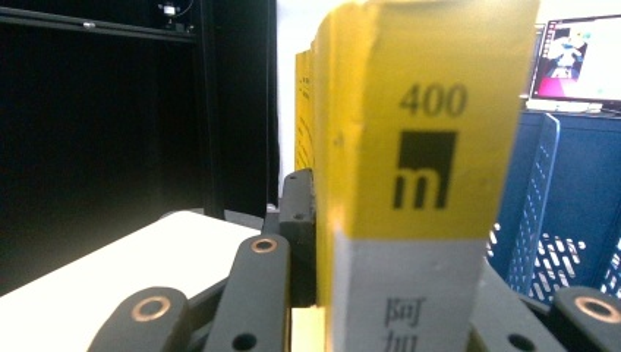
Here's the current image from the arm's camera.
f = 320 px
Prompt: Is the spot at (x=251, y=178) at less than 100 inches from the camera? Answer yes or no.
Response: yes

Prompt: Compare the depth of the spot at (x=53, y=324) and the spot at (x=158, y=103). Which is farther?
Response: the spot at (x=158, y=103)

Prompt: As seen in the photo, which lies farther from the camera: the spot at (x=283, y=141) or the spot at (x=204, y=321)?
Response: the spot at (x=283, y=141)

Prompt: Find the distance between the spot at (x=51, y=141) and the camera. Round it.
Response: 43 inches

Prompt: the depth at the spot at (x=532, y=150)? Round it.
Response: 14 inches

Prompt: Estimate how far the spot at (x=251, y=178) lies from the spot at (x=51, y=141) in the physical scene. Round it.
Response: 32 inches

